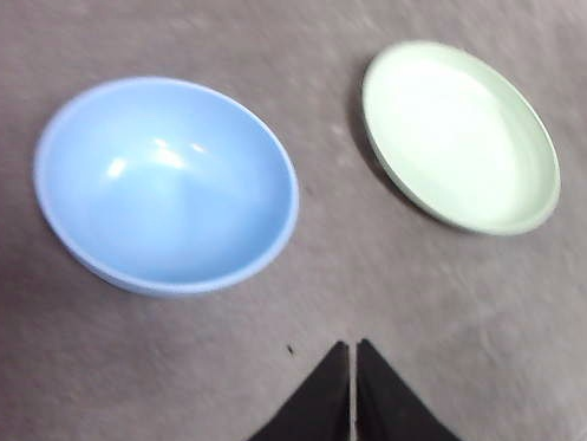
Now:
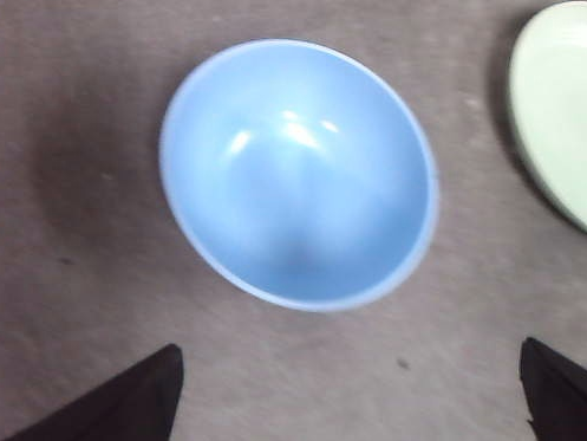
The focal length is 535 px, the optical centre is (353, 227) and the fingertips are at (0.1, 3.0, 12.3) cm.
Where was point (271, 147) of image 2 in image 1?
[145, 171]
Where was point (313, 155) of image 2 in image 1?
[185, 175]
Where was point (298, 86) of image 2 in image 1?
[166, 117]
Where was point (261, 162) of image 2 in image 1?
[137, 185]
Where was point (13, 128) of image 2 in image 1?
out of view
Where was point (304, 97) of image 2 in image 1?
[172, 126]
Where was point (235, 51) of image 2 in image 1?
[104, 89]
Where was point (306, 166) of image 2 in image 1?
[179, 185]
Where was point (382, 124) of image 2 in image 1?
[246, 143]
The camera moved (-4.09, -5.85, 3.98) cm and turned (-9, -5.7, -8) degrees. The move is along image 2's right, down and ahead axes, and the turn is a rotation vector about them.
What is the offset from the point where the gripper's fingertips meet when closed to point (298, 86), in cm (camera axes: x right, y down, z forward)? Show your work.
Match in image 1: (166, 117)
Lens distortion: small
Corrected for the turn = (166, 117) rotated by (9, 5.7, 8) degrees = (239, 8)
Parallax in y = 8 - 86 = -78 px
Pixels from centre = 8 - 227 = -219 px
Depth = (focal length * move down - pixels from centre * move ahead) / parallax = (535 * (-5.85) - (-219) * 3.98) / (-78) = (-3129.75 - (-871.62)) / (-78) = -2258.13 / (-78) = 29.0 cm
Right of the camera = (x - centre x) * depth / focal length = (298 - 353) * 29.0 / 535 = -3.0 cm
Down from the camera = (y - centre y) * depth / focal length = (86 - 227) * 29.0 / 535 = -7.6 cm
Offset = (right, down, depth) - fingertips = (-3.0, -7.6, 29.0) - (0.1, 3.0, 12.3) = (-3.1, -10.6, 16.7) cm
Would closing now pinch that exact spot? no
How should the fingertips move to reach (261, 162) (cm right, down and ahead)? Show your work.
Match in image 1: (137, 185)
Lens distortion: small
Corrected for the turn = (137, 185) rotated by (9, 5.7, 8) degrees = (205, 76)
Parallax in y = 76 - 162 = -86 px
Pixels from centre = 76 - 227 = -151 px
Depth = (focal length * move down - pixels from centre * move ahead) / parallax = (535 * (-5.85) - (-151) * 3.98) / (-86) = (-3129.75 - (-600.98)) / (-86) = -2528.77 / (-86) = 29.4 cm
Right of the camera = (x - centre x) * depth / focal length = (261 - 353) * 29.4 / 535 = -5.1 cm
Down from the camera = (y - centre y) * depth / focal length = (162 - 227) * 29.4 / 535 = -3.6 cm
Offset = (right, down, depth) - fingertips = (-5.1, -3.6, 29.4) - (0.1, 3.0, 12.3) = (-5.2, -6.6, 17.1) cm
Would closing now pinch that exact spot? no
